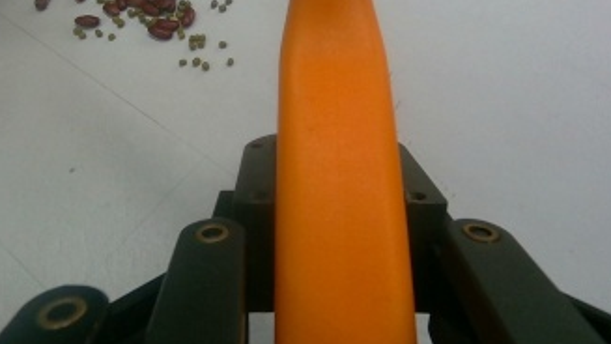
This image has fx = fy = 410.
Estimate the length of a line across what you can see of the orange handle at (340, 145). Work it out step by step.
Physical size ~ 2.3 cm
Edge pixels: (277, 148), (397, 144)
Size in the image = sqrt((397 - 277)**2 + (148 - 144)**2) = 120 px
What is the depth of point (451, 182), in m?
0.205
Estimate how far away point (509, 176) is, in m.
0.207
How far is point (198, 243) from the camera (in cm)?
7.0
